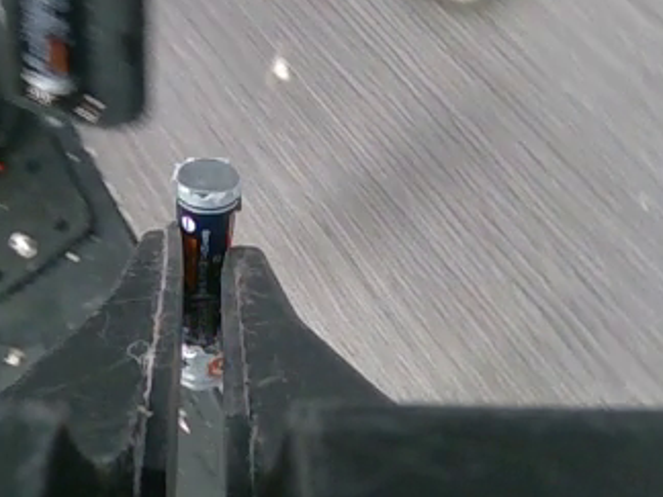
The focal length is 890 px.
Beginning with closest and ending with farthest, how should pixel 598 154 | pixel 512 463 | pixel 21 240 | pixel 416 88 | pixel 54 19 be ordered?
pixel 512 463
pixel 54 19
pixel 598 154
pixel 416 88
pixel 21 240

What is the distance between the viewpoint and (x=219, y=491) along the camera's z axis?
35.4 centimetres

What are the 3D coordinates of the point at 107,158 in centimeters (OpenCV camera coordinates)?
(-11.0, -4.4, 42.3)

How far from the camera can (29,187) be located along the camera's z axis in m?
0.421

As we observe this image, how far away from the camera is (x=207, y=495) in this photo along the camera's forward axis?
35.5cm

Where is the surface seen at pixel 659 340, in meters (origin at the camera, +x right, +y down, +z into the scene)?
(0.111, 0.030, 0.322)

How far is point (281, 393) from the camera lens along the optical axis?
0.275 ft

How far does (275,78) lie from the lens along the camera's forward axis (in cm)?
40.6

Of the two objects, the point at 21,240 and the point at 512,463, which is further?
the point at 21,240

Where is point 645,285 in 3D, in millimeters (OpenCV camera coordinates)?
(109, 12, 329)

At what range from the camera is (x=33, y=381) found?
8.5cm

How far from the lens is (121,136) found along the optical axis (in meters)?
0.424

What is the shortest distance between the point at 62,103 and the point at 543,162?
214 millimetres

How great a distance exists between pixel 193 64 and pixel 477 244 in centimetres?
16.8

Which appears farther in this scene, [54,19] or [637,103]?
[637,103]

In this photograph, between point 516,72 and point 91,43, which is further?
point 516,72

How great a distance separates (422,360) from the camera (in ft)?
1.134

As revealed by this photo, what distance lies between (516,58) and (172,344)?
0.301m

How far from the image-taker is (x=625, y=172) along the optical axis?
34.3 cm

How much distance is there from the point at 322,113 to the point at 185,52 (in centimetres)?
8.5

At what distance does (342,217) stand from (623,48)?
0.129 metres

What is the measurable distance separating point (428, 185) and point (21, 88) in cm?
20.5

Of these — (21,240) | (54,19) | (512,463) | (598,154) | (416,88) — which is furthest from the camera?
(21,240)
